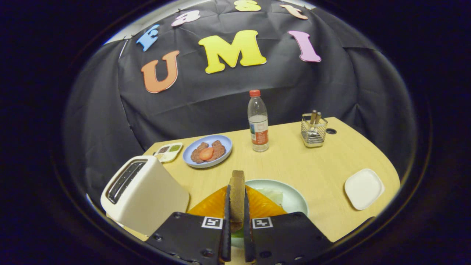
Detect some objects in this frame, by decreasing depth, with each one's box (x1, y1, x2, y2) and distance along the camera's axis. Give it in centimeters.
- orange letter: [141, 50, 179, 93]; 58.3 cm
- blue plate: [183, 135, 232, 168]; 50.9 cm
- brown meat patty: [206, 140, 226, 162]; 44.9 cm
- brown meat patty: [191, 142, 209, 163]; 43.3 cm
- metal wire basket: [301, 113, 328, 147]; 38.7 cm
- clear plastic bottle: [248, 90, 269, 152]; 35.5 cm
- light green plate: [231, 179, 309, 248]; 20.2 cm

